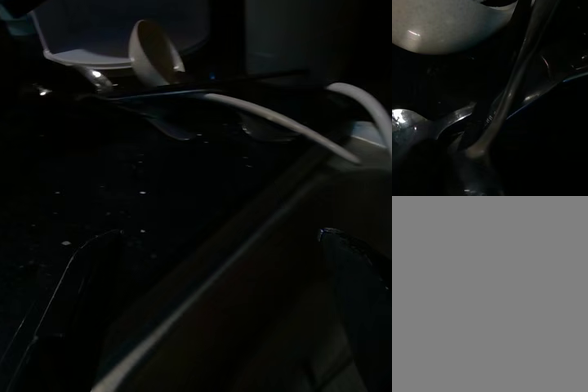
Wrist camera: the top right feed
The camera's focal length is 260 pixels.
* **less depth (the point at 507,96 vs the point at 399,39):** The point at 507,96
* **less depth (the point at 477,14 vs the point at 399,82):** The point at 477,14
* **less depth (the point at 482,120 vs the point at 428,33):** The point at 482,120
* **the point at 404,118 observed depth:** 0.104 m
